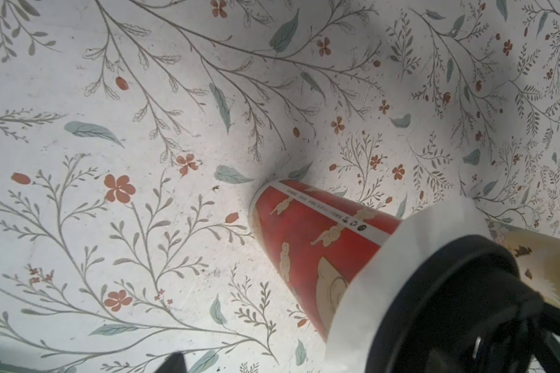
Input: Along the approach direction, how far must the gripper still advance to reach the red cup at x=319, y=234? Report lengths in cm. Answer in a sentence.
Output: Ignoring sideways offset, the red cup at x=319, y=234 is ahead of the fingertips along the gripper's pointing direction by 8.8 cm.
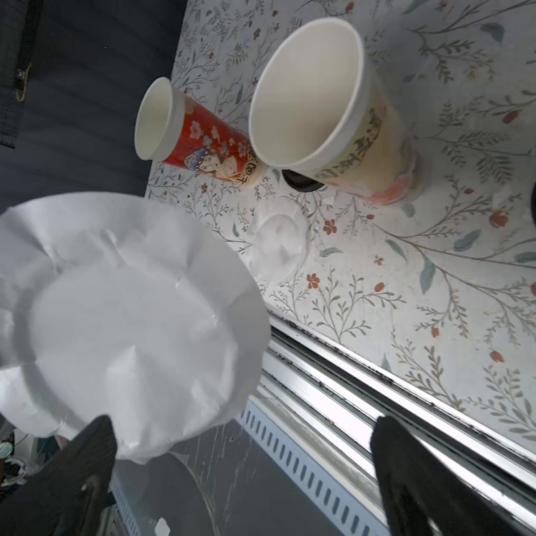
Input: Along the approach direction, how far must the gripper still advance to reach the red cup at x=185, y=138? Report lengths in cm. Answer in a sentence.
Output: Ignoring sideways offset, the red cup at x=185, y=138 is ahead of the fingertips along the gripper's pointing direction by 30.0 cm.
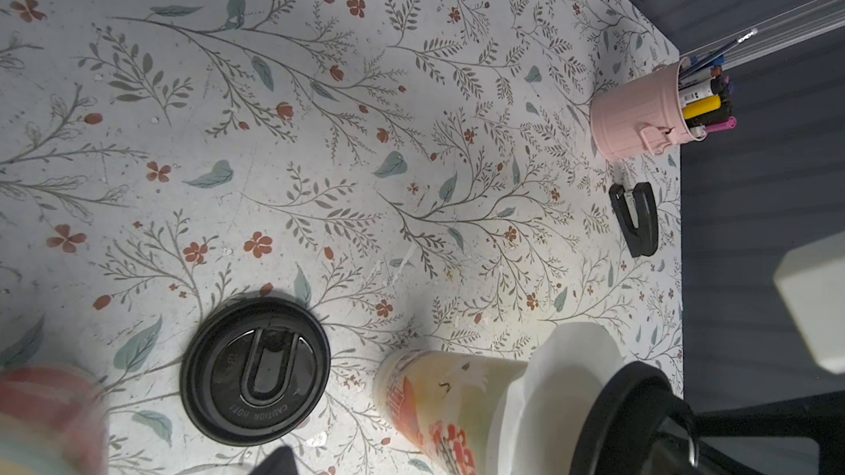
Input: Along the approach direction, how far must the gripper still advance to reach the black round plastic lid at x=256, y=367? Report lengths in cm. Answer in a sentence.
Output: Ignoring sideways offset, the black round plastic lid at x=256, y=367 is ahead of the fingertips along the gripper's pointing direction by 12.5 cm.
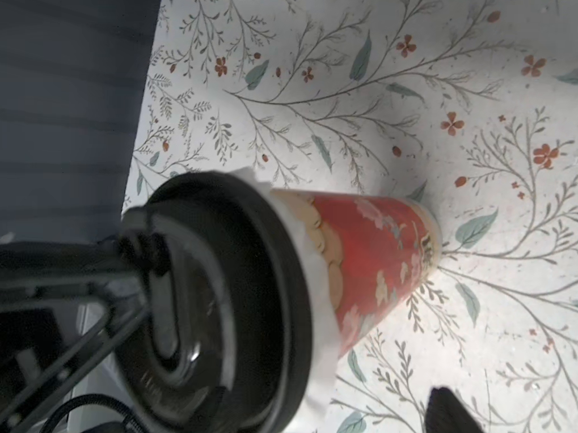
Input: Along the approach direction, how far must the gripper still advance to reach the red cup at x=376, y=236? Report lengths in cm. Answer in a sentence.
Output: Ignoring sideways offset, the red cup at x=376, y=236 is ahead of the fingertips along the gripper's pointing direction by 8.3 cm.
